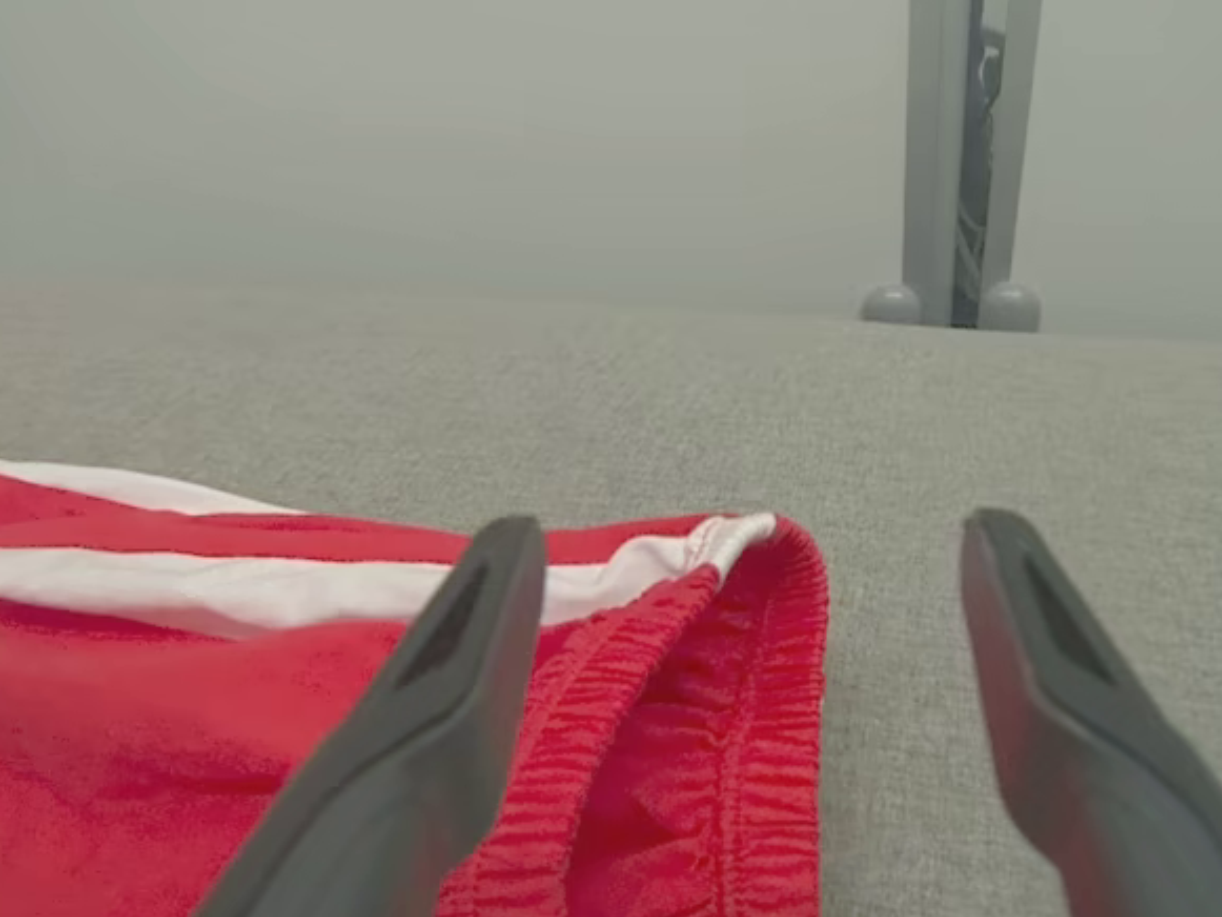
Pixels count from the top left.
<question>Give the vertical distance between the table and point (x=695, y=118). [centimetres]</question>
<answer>0 cm</answer>
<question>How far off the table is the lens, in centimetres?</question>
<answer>18 cm</answer>
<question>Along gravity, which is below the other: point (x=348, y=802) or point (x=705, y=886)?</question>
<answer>point (x=705, y=886)</answer>
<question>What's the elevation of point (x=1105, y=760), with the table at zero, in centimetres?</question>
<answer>12 cm</answer>
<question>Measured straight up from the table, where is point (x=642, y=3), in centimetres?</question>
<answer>7 cm</answer>
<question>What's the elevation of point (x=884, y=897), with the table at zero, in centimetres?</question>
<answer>0 cm</answer>
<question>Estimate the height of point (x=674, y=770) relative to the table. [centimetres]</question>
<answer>3 cm</answer>
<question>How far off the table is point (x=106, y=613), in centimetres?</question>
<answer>2 cm</answer>
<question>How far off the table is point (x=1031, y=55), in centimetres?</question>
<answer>4 cm</answer>
